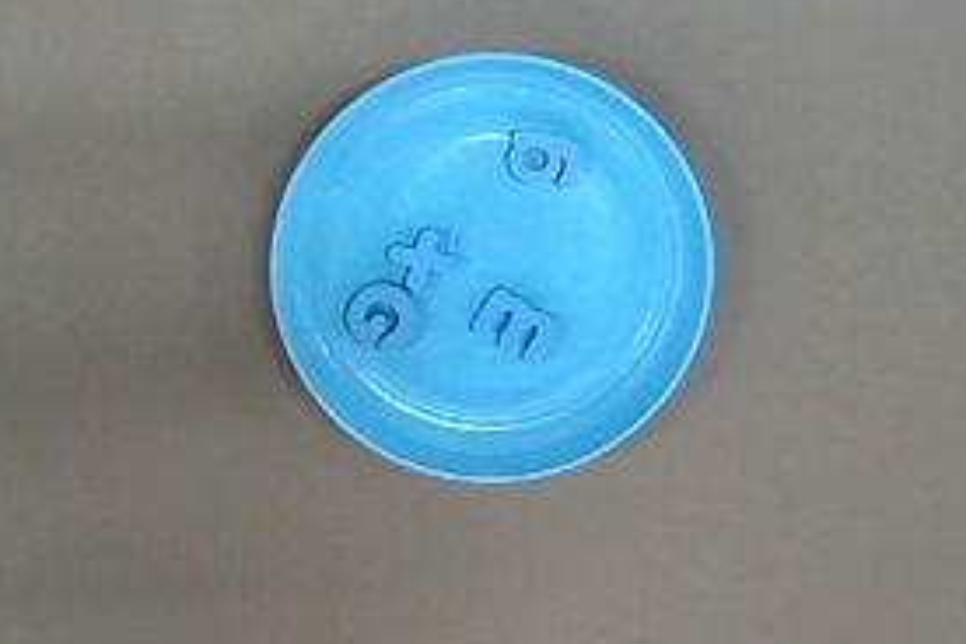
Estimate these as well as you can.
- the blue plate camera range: 622 millimeters
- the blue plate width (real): 197 millimeters
